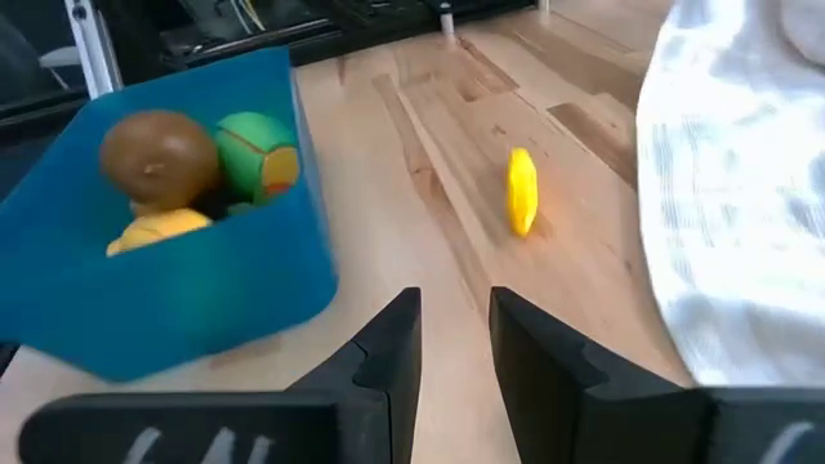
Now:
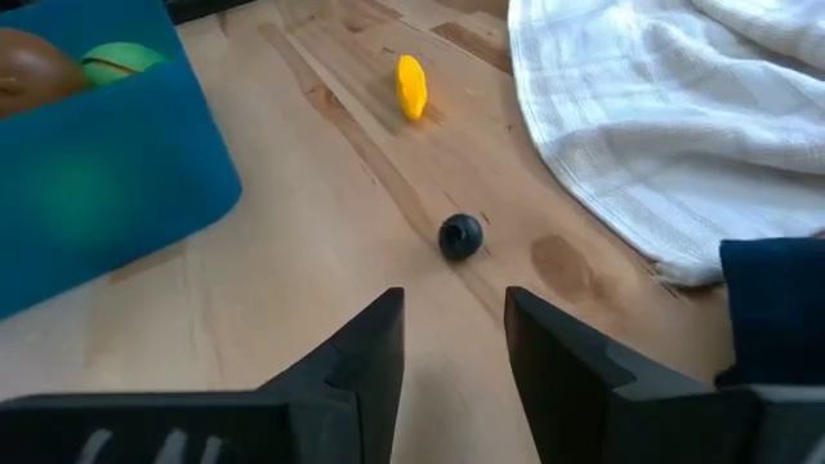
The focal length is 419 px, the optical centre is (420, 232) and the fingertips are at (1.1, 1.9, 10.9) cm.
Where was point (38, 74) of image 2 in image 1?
[179, 157]
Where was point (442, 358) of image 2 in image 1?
out of view
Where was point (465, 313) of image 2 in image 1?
out of view
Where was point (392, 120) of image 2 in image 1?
[496, 226]
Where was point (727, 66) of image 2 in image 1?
out of view
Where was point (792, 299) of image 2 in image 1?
out of view
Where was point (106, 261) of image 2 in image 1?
[208, 345]
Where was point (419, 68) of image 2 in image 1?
[532, 168]
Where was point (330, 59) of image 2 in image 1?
[440, 133]
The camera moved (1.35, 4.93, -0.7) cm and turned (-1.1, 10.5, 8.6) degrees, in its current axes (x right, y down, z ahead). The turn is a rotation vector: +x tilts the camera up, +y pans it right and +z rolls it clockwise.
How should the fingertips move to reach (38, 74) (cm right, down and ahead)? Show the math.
Match in image 1: (179, 157)
Lens distortion: small
Without the rotation = (179, 157) rotated by (1.1, -10.5, -8.6) degrees = (51, 186)
Shift in y = 186 − 74 = 112 px
Pixels from centre = 186 − 232 = -46 px
Depth = (focal length × move down − pixels from centre × move ahead) ÷ shift = (419 × 4.93 − (-46) × (-0.7)) ÷ 112 = (2065.67 − 32.2) ÷ 112 = 2033.47 ÷ 112 = 18.2 cm
Right of the camera ≈ -16.9 cm
Down from the camera ≈ -7.0 cm
From the fingertips = (right, down, depth) − fingertips = (-16.9, -7.0, 18.2) − (1.1, 1.9, 10.9) = (-18.0, -8.9, 7.3) cm
Would closing now pinch that exact spot? no
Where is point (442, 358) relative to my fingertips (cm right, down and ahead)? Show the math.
Match in image 1: out of view, so can't triangulate
Depth by eye ≈ 12.1 cm
Right of the camera = (x − centre x) × depth ÷ focal length = (442 − 420) × 12.1 ÷ 419 = 0.6 cm
Down from the camera = (y − centre y) × depth ÷ focal length = (358 − 232) × 12.1 ÷ 419 = 3.6 cm
From the fingertips = (right, down, depth) − fingertips = (0.6, 3.6, 12.1) − (1.1, 1.9, 10.9) = (-0.5, 1.7, 1.2) cm
Would closing now pinch that exact spot? no
